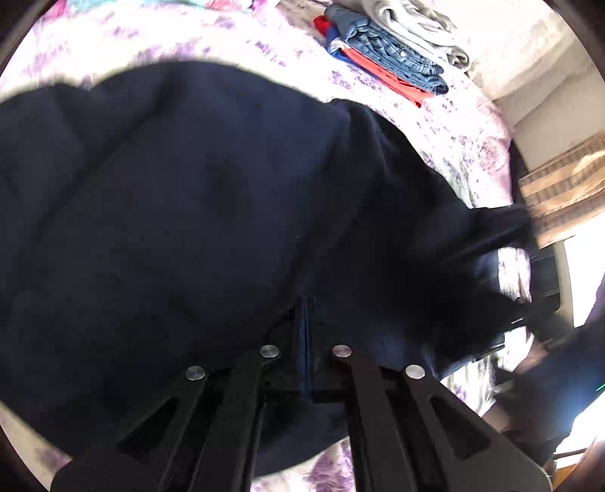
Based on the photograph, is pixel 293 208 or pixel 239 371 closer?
pixel 239 371

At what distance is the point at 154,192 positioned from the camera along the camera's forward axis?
3.22 inches

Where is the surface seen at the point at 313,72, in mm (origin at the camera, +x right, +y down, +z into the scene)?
(15, -198, 207)

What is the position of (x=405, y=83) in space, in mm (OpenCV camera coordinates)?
(186, -292, 305)

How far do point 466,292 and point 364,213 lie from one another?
10.1cm

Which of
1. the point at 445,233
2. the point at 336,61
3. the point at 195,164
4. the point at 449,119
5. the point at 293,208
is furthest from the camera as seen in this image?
the point at 449,119

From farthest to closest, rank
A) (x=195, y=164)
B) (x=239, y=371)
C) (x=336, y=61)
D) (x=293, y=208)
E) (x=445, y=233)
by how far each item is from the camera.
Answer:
1. (x=336, y=61)
2. (x=445, y=233)
3. (x=293, y=208)
4. (x=195, y=164)
5. (x=239, y=371)

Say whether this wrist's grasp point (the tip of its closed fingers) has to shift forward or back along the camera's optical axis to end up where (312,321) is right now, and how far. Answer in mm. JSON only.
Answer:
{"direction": "back", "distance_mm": 36}

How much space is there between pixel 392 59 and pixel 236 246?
0.376m

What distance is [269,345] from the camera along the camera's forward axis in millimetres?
79

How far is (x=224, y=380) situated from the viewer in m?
0.066

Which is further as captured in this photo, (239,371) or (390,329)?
(390,329)

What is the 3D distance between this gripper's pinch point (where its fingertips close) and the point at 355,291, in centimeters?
3.4

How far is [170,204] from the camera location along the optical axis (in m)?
0.086

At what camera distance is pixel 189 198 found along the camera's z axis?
90mm

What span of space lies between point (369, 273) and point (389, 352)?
0.054 m

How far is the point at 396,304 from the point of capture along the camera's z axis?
14.3 centimetres

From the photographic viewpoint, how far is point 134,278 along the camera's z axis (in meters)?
0.076

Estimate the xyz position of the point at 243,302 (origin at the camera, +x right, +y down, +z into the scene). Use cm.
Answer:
(-2.5, 2.4, 10.0)

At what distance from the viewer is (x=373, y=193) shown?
0.505 ft

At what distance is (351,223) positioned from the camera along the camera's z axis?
14.3 cm

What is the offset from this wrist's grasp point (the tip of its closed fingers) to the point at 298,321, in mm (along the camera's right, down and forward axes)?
(0, -4, -35)

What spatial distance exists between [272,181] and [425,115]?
396mm

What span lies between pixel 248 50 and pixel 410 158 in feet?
0.578

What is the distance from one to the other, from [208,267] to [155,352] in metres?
0.044

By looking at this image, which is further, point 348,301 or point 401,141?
point 401,141

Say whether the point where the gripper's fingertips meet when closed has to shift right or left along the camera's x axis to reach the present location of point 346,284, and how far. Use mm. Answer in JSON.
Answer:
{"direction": "right", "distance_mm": 27}
